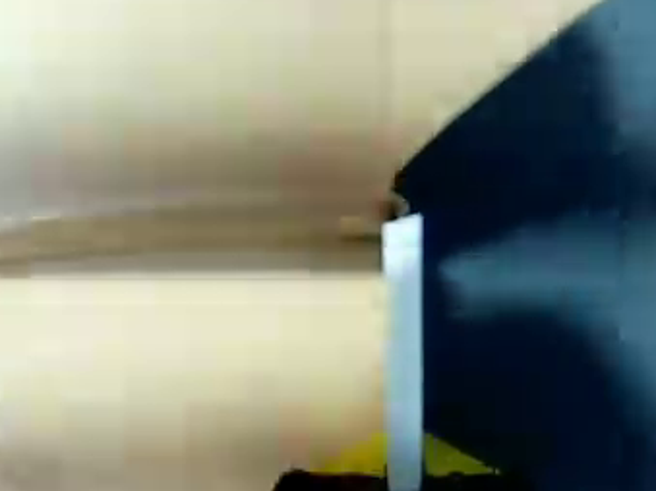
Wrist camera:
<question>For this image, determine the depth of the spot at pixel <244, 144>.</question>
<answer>I'd say 107 mm.</answer>
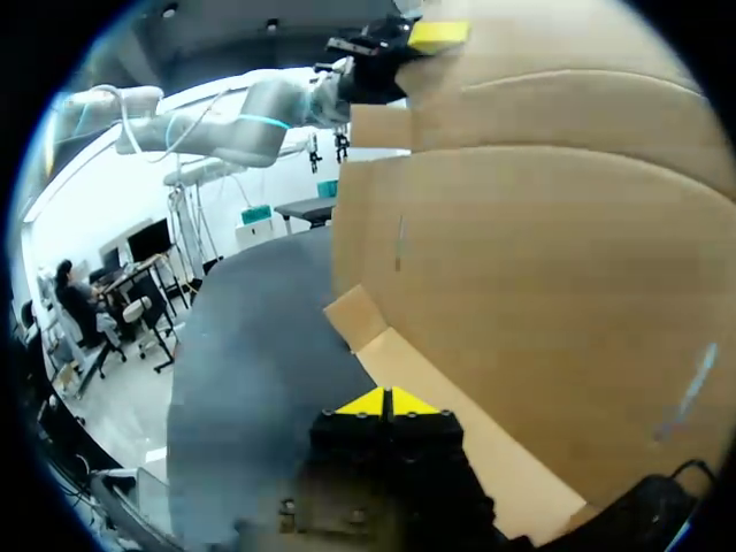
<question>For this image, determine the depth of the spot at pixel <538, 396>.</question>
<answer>I'd say 93 mm.</answer>
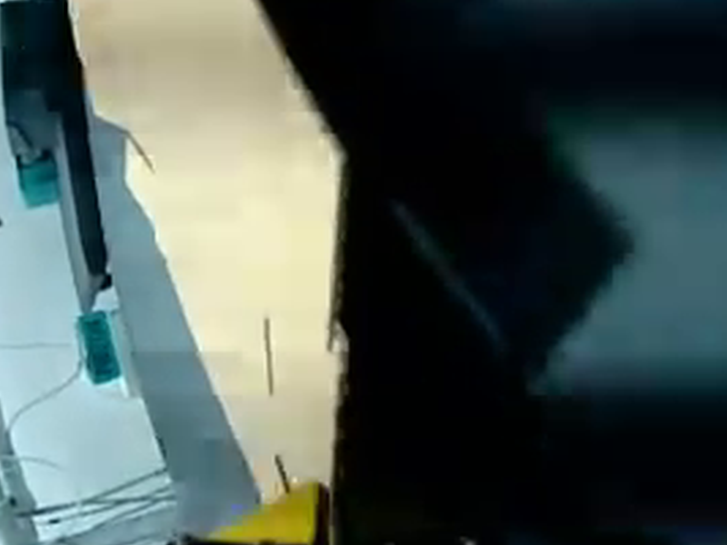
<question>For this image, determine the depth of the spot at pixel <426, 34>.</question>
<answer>I'd say 103 mm.</answer>
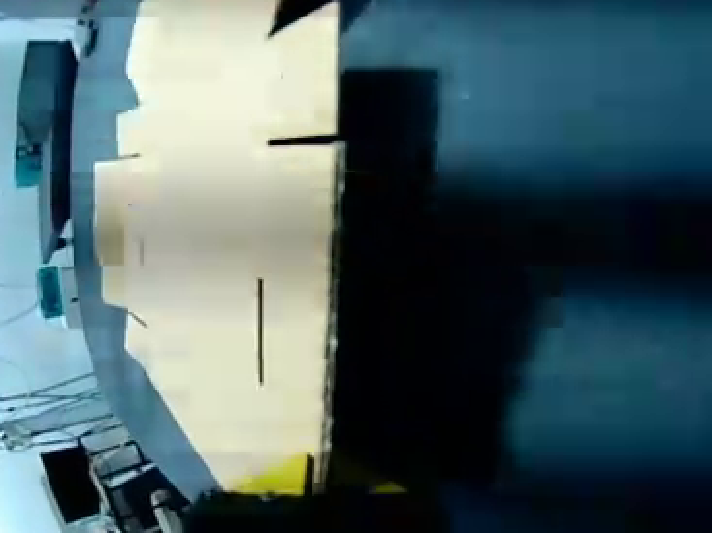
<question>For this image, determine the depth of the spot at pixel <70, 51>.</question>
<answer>I'd say 1009 mm.</answer>
